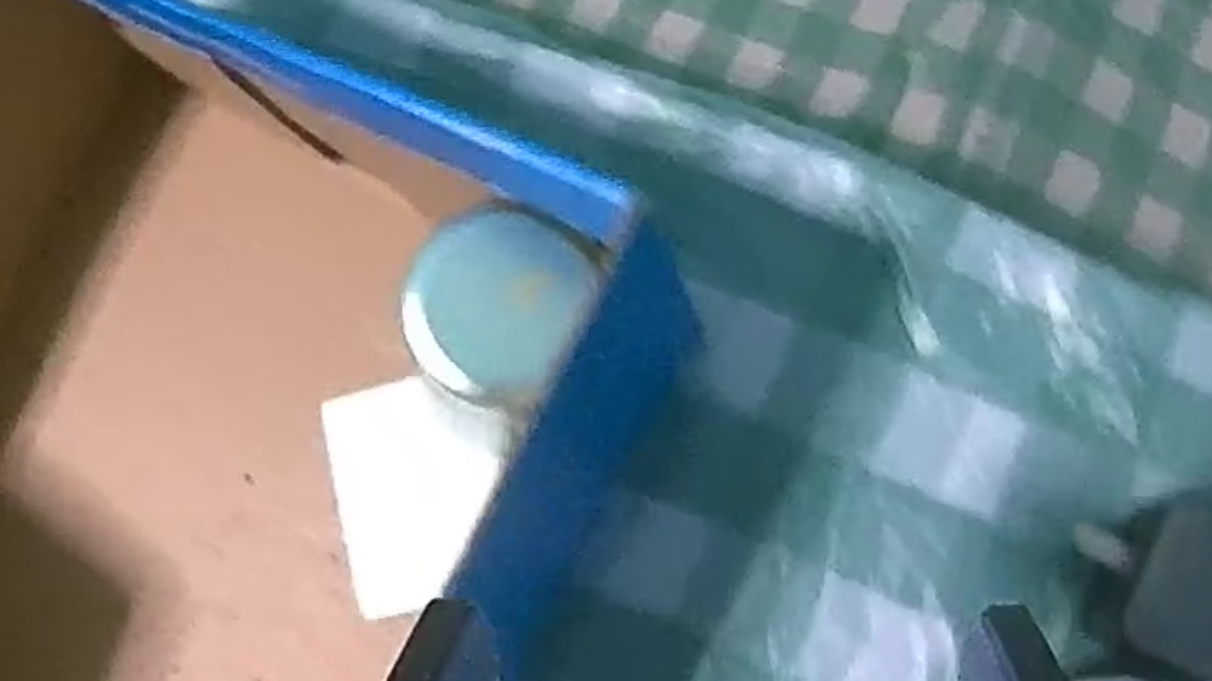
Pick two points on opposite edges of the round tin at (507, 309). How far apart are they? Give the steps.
Actual span ≈ 3.6 cm
Opposite edges: (411, 264), (575, 342)
Apparent span = √((575 − 411)² + (342 − 264)²) = 182 px
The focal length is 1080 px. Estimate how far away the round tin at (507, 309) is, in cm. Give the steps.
Distance from the camera = focal length × actual span / apparent span = 1080 × 3.6 / 182 = 21.4 cm
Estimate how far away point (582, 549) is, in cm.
27.8
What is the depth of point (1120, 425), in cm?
27.7
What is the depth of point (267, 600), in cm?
28.7
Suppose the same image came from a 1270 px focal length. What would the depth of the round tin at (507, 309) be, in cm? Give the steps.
Distance from the camera = focal length × actual span / apparent span = 1270 × 3.6 / 182 = 25.1 cm
